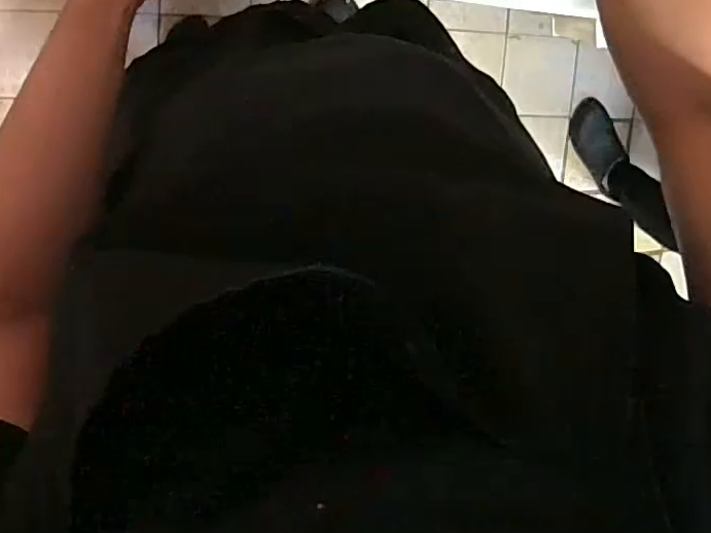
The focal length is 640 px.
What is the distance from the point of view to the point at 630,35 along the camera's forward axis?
1.142 ft

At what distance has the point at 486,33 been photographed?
4.651 ft

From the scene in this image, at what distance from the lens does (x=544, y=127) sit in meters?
1.538

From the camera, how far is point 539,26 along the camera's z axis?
1.416 meters
